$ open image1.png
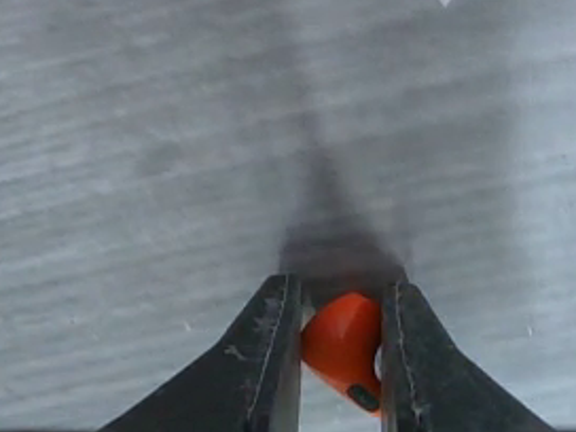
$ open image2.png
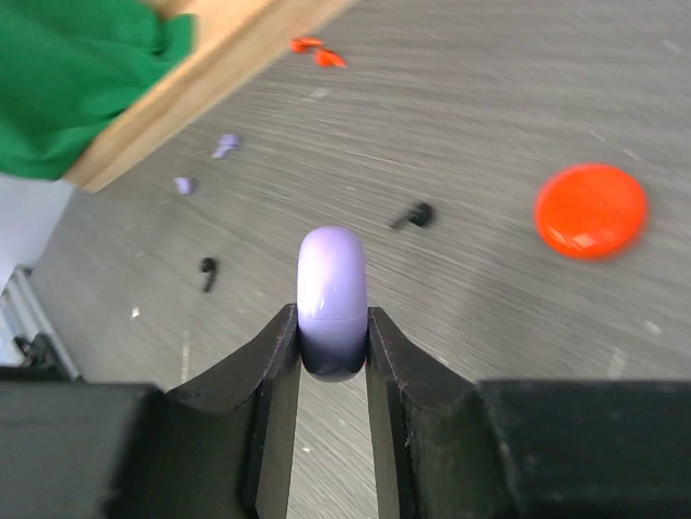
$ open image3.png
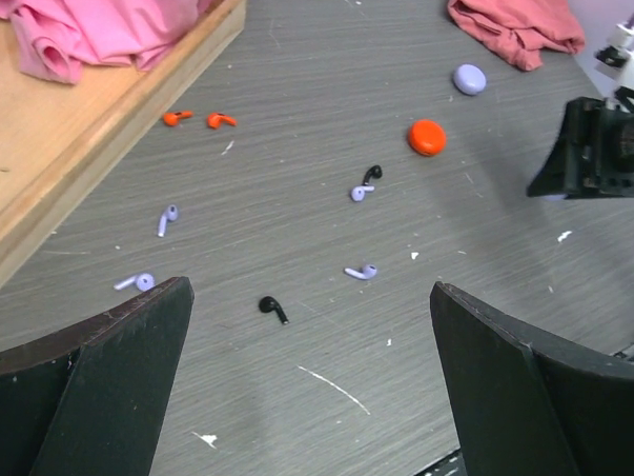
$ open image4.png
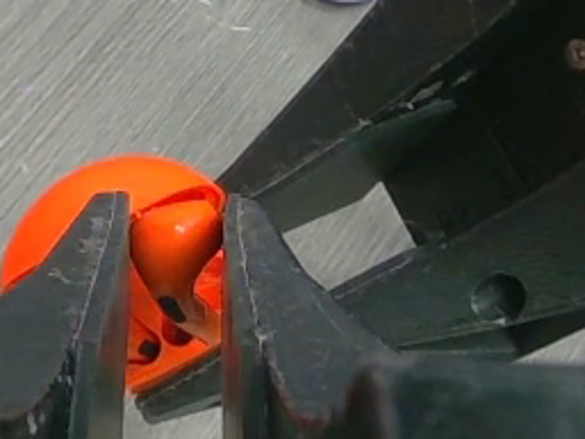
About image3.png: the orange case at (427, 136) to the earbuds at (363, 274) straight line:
211 mm
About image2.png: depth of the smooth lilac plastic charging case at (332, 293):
115 mm
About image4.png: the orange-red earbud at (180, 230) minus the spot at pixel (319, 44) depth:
-228 mm
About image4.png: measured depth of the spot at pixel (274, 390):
74 mm
